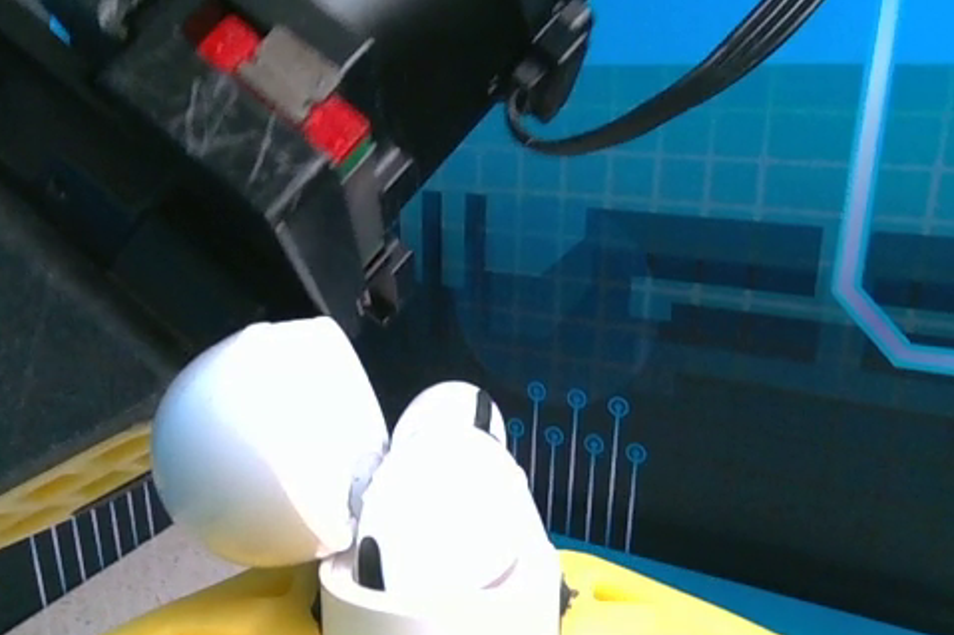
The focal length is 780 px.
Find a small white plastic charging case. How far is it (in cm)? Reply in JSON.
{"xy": [269, 428], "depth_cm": 5.9}
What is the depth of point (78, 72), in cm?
9.7
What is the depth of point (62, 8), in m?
0.076
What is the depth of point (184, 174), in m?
0.076
